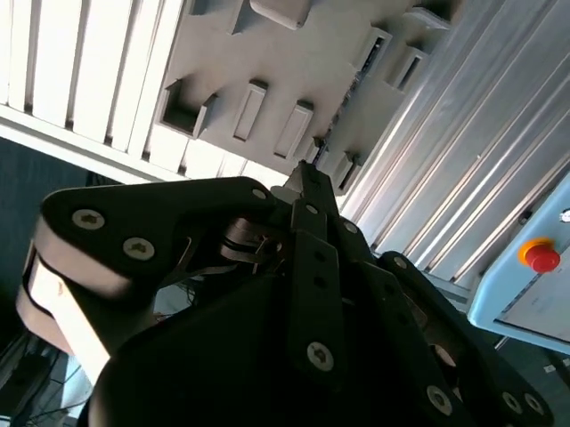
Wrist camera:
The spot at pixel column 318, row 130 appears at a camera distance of 34.5 cm.
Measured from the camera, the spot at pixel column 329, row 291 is 8.7 cm away.
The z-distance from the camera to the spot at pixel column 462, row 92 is 32.9 cm.
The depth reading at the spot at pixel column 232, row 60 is 31.4 cm.
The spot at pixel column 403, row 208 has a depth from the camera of 39.6 cm.
